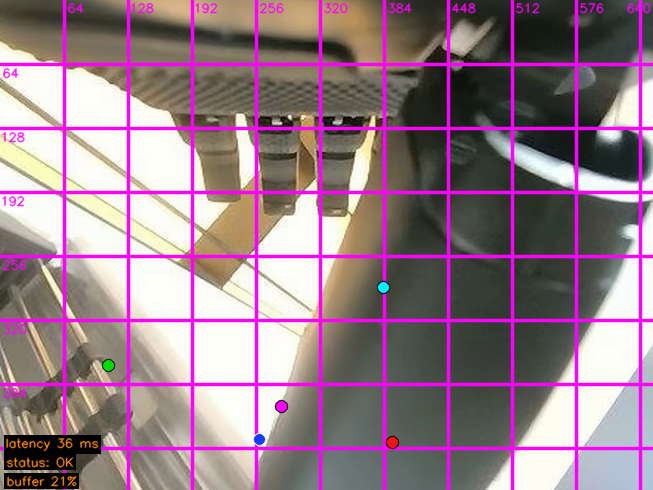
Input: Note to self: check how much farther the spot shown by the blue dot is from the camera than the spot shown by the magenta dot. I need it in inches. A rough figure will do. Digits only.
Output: 9
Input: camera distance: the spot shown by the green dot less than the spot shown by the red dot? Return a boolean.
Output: false
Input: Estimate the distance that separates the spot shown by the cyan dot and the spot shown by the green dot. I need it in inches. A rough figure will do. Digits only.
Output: 14
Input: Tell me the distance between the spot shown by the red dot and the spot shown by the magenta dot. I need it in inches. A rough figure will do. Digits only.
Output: 1
